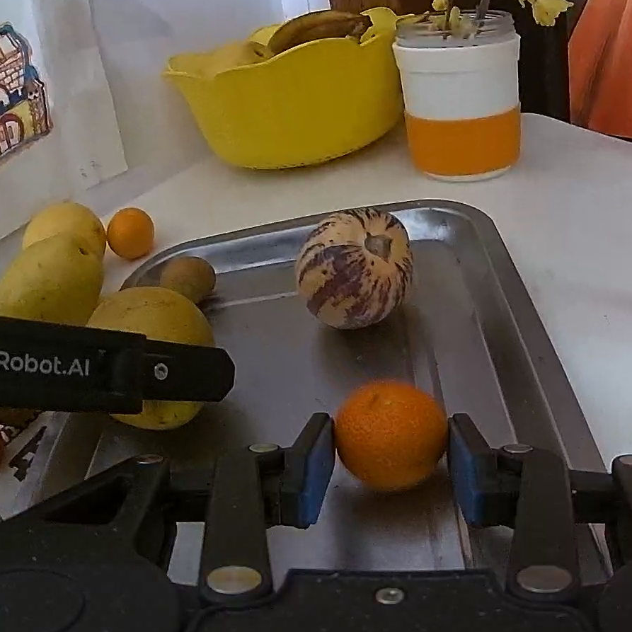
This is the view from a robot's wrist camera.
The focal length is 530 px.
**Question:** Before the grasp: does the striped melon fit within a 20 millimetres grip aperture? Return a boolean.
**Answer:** false

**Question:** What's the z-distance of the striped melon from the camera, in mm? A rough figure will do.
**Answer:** 204

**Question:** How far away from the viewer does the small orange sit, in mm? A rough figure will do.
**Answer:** 131

